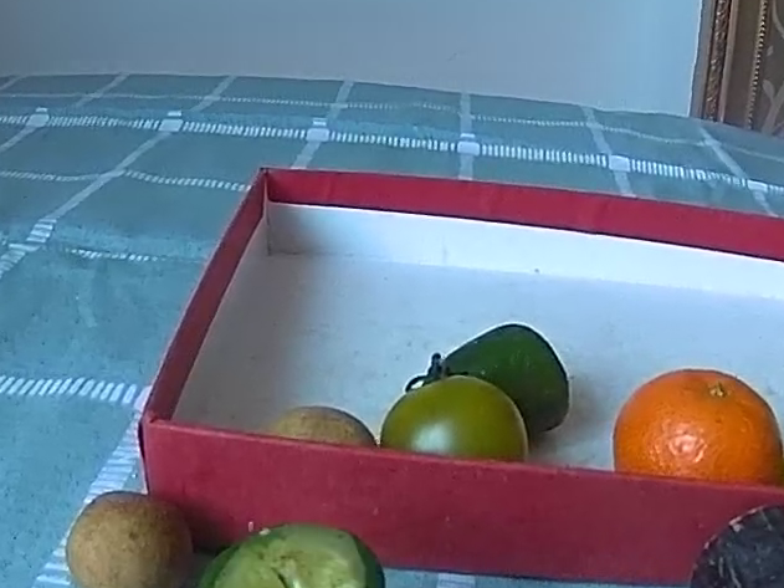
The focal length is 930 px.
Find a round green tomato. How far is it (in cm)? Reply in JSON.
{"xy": [466, 418], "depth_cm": 20.8}
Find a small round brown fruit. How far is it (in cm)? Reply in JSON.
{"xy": [128, 547], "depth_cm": 18.7}
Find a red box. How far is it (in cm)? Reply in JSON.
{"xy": [328, 289], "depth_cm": 33.6}
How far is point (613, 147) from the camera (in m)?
0.566
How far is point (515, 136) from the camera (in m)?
0.570
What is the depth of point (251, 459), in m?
0.197
